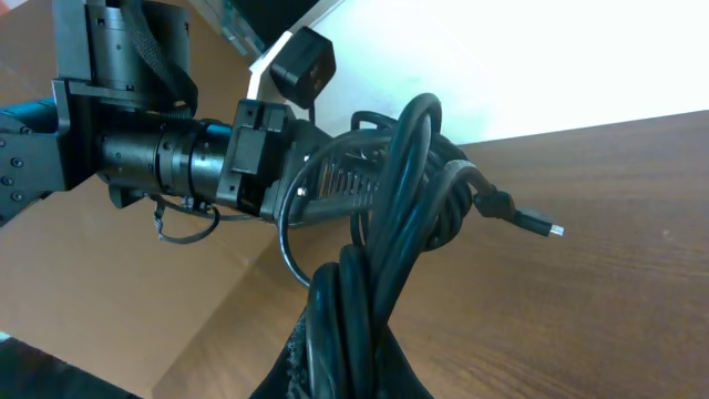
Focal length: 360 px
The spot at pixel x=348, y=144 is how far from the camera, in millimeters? Roughly 229 millimeters from the viewpoint.
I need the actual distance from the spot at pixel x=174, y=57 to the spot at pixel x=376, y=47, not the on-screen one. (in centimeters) Best guess: 53 centimeters.
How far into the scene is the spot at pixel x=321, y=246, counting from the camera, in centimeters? It's 85 centimeters away.
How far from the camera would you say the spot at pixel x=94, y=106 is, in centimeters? 23 centimeters.
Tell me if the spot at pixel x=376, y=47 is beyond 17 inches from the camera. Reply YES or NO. YES
